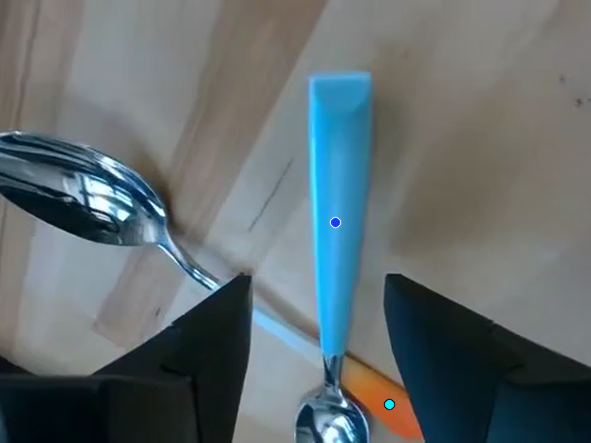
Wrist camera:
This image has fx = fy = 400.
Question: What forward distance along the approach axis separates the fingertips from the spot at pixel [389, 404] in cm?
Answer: 1.3 centimetres forward.

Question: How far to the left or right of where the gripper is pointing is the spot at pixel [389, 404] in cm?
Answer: It comes to 2.6 centimetres right.

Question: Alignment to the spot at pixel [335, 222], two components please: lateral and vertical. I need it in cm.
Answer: Slide 0.3 centimetres right and 2.1 centimetres up.

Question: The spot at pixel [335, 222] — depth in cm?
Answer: Depth: 10.4 centimetres.

